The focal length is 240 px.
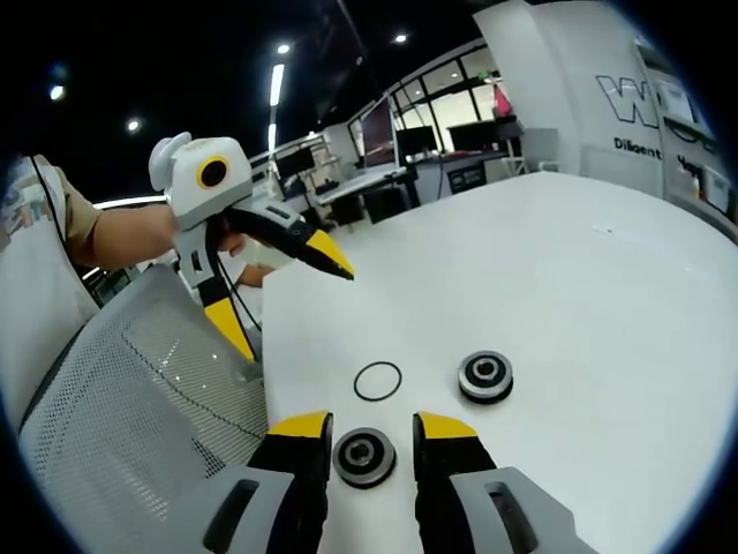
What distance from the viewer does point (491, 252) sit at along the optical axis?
0.333 meters

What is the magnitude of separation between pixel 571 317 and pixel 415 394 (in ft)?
0.571

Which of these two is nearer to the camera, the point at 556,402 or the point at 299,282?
the point at 556,402

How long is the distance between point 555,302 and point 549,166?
2.244 metres

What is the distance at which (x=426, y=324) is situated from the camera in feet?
0.819

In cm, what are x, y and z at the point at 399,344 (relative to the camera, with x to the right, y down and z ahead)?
(2.7, 5.1, 23.8)

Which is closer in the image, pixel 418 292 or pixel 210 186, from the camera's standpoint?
pixel 210 186

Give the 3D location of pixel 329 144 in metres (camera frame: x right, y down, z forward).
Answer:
(-0.829, -2.888, 4.078)

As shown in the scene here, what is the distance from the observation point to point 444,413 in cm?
16.1

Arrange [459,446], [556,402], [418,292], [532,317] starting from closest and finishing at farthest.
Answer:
1. [459,446]
2. [556,402]
3. [532,317]
4. [418,292]

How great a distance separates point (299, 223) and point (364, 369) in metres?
0.146

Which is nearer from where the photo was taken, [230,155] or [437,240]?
[230,155]

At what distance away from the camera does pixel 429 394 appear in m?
0.180

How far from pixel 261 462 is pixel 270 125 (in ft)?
15.432

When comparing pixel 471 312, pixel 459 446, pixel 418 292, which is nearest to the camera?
pixel 459 446

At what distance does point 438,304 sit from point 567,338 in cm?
15.0

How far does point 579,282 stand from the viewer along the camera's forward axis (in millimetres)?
217

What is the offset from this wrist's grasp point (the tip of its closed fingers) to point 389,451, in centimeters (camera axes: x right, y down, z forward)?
(0.7, 3.9, 0.7)

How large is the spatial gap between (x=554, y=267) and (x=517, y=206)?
29.4cm

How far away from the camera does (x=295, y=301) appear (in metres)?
0.383

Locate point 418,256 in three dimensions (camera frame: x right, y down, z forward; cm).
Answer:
(7.4, -5.9, 38.7)

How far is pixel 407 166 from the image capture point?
0.642 m

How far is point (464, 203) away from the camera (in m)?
0.576

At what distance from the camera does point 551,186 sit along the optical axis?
22.16 inches

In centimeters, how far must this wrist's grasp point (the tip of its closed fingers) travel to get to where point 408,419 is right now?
5.8

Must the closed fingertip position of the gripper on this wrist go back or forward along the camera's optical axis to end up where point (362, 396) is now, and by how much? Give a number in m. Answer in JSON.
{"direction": "forward", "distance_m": 0.070}

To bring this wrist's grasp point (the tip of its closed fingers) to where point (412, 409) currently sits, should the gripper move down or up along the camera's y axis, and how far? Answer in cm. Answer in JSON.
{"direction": "down", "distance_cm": 2.8}
